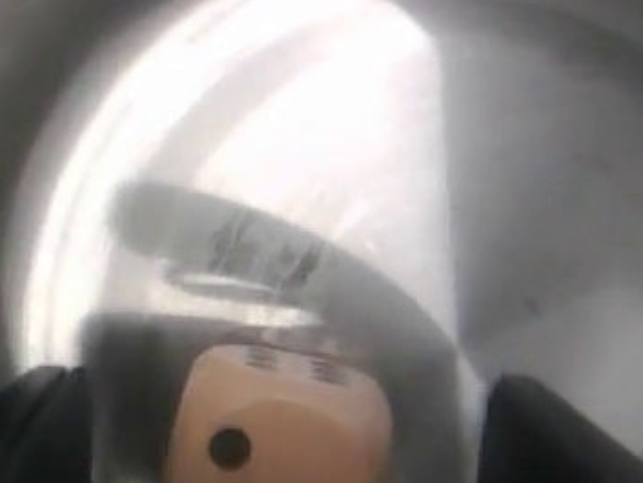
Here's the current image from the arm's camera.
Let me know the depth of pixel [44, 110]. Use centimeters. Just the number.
13.6
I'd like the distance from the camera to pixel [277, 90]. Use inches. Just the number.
5.8
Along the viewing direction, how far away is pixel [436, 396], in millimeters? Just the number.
149
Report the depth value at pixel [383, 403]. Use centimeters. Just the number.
12.8
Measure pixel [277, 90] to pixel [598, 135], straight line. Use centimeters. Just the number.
5.3
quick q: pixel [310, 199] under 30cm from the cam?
yes
